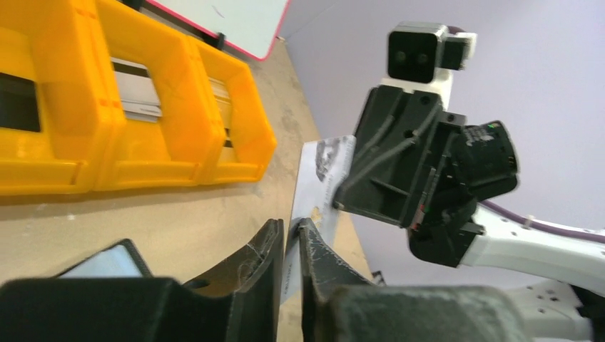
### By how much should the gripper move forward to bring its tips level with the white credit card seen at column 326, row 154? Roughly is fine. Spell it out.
Twenty-five millimetres.

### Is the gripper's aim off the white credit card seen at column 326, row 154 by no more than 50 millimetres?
Yep.

